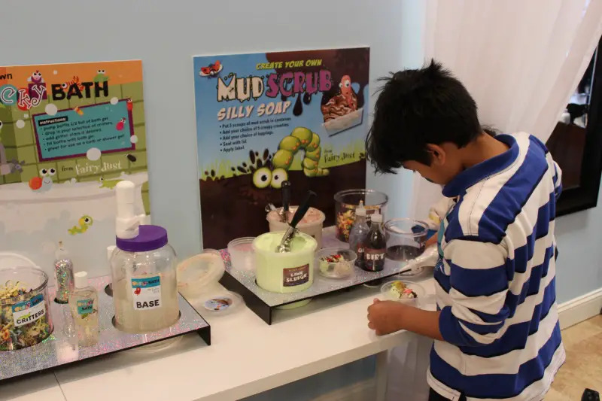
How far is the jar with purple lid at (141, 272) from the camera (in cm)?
113.7
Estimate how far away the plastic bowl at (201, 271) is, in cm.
134.8
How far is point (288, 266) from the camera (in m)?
1.26
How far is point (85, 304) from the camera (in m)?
1.08
